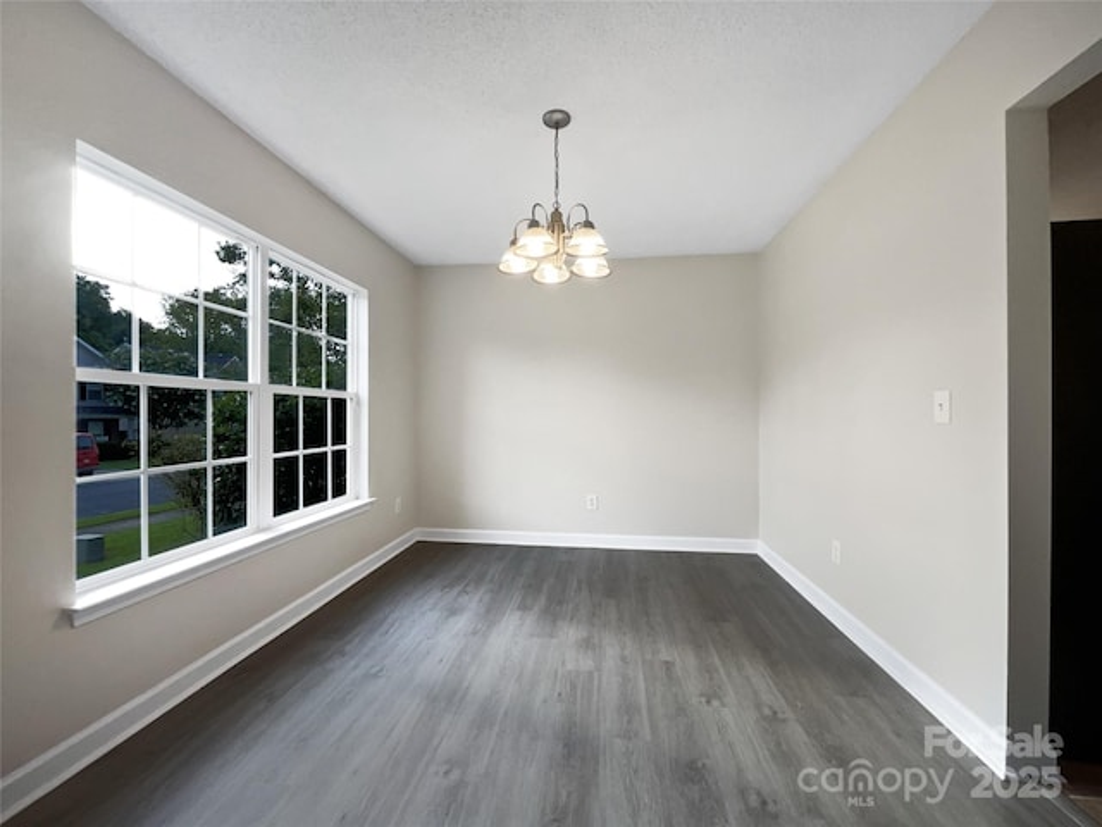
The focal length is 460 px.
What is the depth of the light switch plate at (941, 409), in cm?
184.1
